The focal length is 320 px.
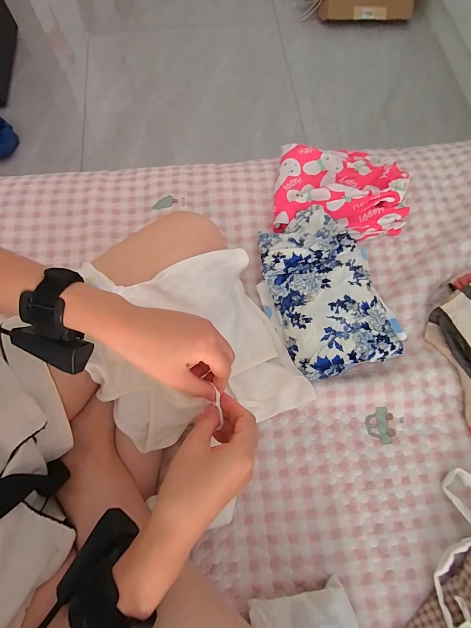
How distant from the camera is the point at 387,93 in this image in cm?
143.4

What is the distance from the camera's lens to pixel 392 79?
1.44 m

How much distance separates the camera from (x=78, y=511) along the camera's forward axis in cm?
33.6

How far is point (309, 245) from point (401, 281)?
0.16m

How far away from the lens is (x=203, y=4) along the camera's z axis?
1.43 metres

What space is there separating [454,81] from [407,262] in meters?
1.45

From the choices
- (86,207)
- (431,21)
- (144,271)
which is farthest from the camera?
(431,21)

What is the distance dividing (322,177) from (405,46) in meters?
1.46

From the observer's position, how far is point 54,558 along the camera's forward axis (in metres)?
0.30

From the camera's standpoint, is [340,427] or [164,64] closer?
[340,427]

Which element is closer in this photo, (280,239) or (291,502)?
(291,502)

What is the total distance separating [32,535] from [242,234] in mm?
450

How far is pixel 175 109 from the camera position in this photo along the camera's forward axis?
1248 mm

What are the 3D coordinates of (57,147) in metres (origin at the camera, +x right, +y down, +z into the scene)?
(-0.667, -0.621, 1.199)

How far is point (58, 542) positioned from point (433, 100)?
188.0cm

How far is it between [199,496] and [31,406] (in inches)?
8.27

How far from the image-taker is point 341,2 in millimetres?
1394

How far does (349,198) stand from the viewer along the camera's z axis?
1.623 ft

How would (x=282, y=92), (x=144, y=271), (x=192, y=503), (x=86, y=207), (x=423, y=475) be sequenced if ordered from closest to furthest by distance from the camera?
(x=192, y=503) < (x=144, y=271) < (x=423, y=475) < (x=86, y=207) < (x=282, y=92)

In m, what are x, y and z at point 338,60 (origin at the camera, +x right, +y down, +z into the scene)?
(0.459, -1.129, 1.432)

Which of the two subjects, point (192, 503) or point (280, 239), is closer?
point (192, 503)

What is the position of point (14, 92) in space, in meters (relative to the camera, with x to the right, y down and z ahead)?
(-0.890, -0.891, 1.293)

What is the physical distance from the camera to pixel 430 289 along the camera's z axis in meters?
0.49
